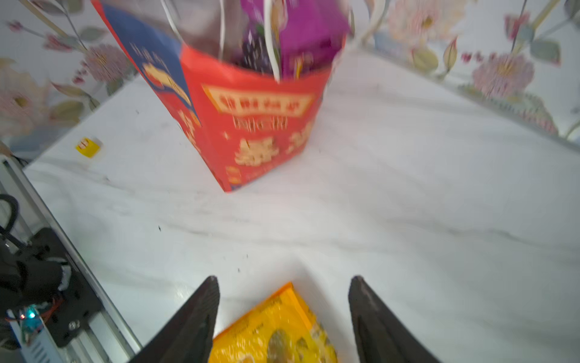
Homework: in the wrist camera image, how far above or below the gripper axis is the yellow packet at column 278, row 334?
A: 19 cm down
B: 19 cm up
-> A
What distance separates the yellow packet at column 278, row 334 from the camera?
A: 50 cm
B: 25 cm
C: 13 cm
D: 6 cm
-> B
